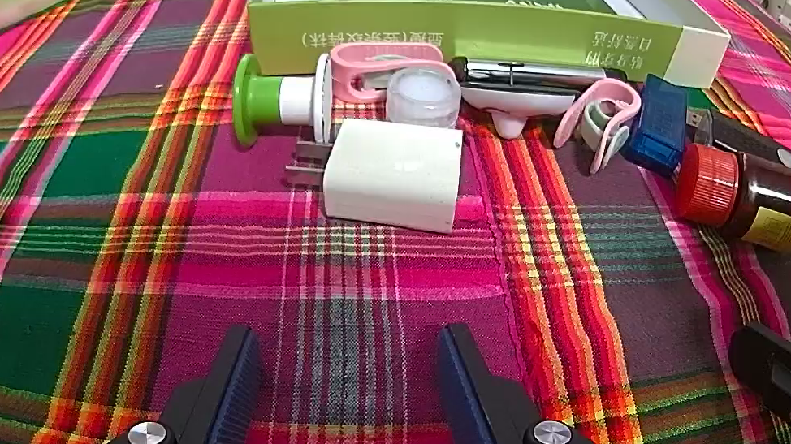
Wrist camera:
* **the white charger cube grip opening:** 4 cm
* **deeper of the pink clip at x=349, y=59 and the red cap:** The pink clip
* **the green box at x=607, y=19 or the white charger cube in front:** The white charger cube
